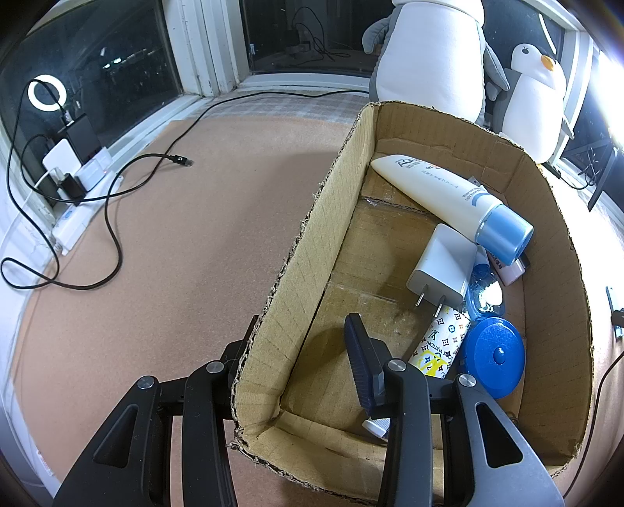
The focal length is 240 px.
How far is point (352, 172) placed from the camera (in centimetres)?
14.7

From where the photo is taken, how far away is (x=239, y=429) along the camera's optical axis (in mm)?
54

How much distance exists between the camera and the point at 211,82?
0.373 meters

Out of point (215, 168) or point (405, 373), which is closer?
point (405, 373)

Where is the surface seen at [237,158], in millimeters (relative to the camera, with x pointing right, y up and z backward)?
(-76, 110, -237)

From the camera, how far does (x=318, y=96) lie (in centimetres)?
34.5

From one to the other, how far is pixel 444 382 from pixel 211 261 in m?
0.159

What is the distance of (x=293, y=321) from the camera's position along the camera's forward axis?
10.0 cm

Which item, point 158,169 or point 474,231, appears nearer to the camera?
point 474,231

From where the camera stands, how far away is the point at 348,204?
0.151 metres

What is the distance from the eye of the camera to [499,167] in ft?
0.559

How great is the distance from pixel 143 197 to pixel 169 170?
4.9 cm

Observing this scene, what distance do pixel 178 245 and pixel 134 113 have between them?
13.93 inches

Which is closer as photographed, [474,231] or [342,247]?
[474,231]

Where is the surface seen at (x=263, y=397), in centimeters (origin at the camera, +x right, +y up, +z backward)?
(-1.7, -5.3, -8.0)

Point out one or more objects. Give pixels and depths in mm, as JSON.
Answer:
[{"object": "cream tube", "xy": [440, 190], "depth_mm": 138}, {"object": "cardboard box", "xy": [312, 250], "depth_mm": 105}, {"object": "white plug charger", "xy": [442, 267], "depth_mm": 122}, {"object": "white cylinder", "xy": [440, 345], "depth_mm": 105}, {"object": "round blue case", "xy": [491, 356], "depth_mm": 94}]

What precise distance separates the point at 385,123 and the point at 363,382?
0.221 m

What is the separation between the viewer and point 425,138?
0.192 metres
